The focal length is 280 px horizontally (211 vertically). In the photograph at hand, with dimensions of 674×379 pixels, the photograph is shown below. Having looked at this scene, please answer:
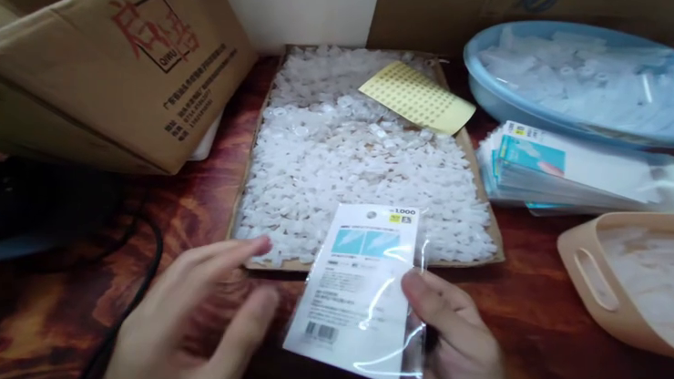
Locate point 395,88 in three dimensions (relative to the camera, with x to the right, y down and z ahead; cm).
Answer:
(8.5, -19.3, 38.3)

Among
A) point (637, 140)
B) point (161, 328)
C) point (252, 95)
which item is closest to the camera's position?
point (161, 328)

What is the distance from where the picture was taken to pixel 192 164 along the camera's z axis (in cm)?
37.3

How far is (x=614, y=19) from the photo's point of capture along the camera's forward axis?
0.43m

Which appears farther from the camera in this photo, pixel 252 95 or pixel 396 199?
pixel 252 95

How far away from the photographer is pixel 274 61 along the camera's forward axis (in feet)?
1.52

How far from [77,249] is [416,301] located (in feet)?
1.10

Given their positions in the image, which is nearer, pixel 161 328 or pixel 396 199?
pixel 161 328

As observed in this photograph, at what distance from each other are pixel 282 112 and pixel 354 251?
0.27 metres

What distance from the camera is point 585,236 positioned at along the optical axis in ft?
0.98

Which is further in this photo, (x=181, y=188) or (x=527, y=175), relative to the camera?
(x=181, y=188)

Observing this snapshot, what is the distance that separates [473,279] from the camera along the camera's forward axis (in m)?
0.33

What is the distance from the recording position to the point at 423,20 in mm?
490

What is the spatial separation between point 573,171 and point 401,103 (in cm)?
22.1

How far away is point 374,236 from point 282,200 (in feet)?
0.41

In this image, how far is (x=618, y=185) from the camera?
0.31 metres

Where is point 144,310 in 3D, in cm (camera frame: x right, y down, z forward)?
(-10.8, 8.7, 17.8)

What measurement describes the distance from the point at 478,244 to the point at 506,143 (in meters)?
0.15

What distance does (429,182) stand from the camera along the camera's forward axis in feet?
1.18

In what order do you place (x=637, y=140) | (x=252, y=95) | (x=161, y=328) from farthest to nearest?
(x=252, y=95), (x=637, y=140), (x=161, y=328)

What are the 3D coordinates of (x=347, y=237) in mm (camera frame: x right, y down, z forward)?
(9, 52, 266)

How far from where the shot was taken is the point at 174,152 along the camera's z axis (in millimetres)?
296

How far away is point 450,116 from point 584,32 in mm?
345
